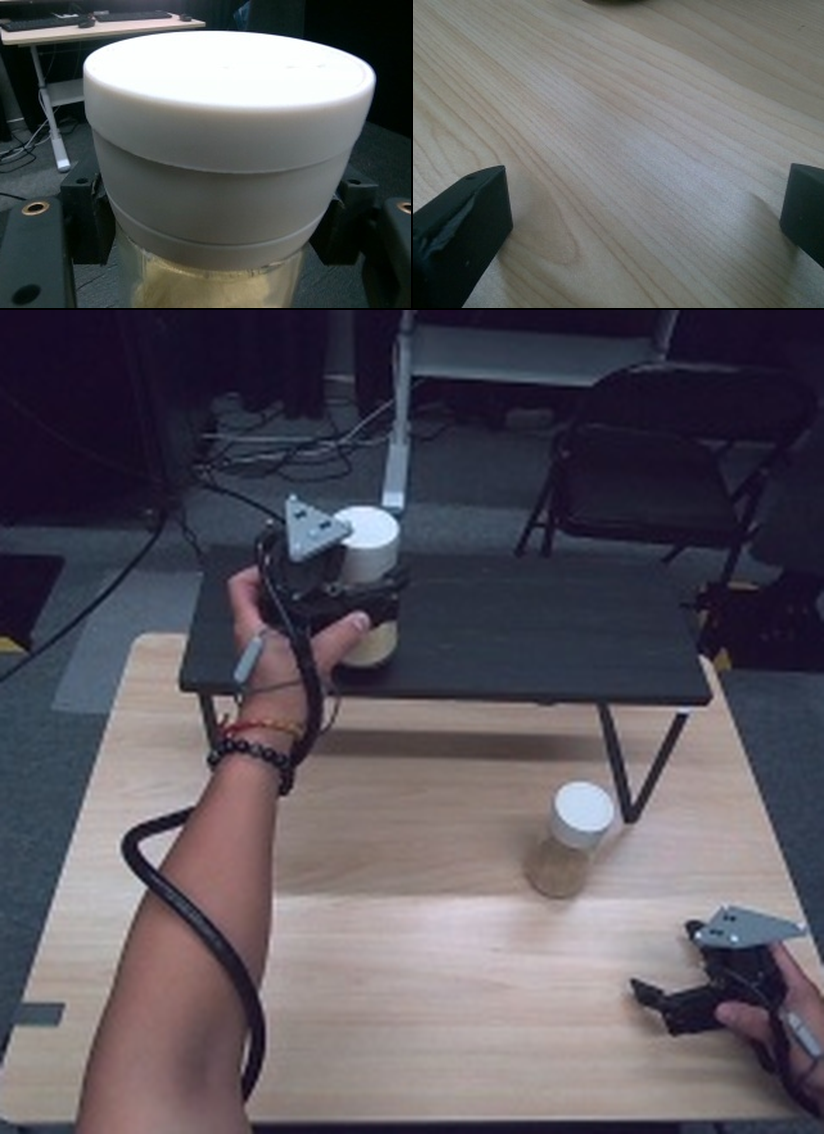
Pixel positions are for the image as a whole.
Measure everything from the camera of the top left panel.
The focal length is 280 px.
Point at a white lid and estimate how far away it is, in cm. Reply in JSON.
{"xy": [229, 90], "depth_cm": 5.2}
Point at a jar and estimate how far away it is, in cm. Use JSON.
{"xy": [230, 148], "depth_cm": 5.0}
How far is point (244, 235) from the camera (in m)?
0.062
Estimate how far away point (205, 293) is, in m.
0.071
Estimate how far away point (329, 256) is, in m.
0.082
